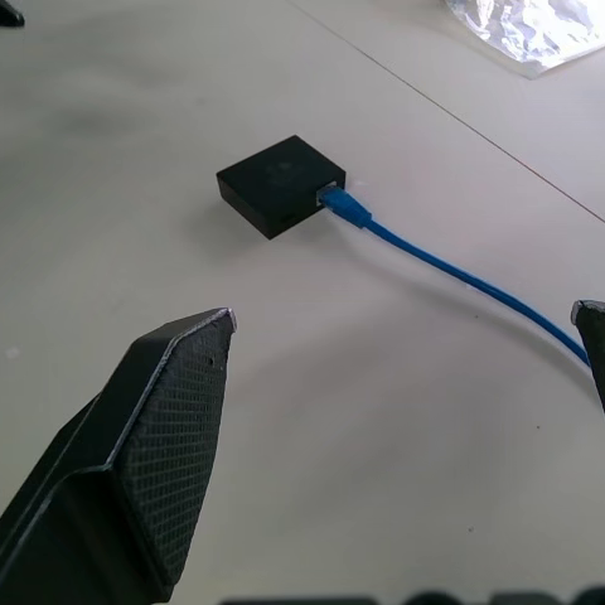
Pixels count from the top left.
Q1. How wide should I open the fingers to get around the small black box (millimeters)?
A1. 58 mm

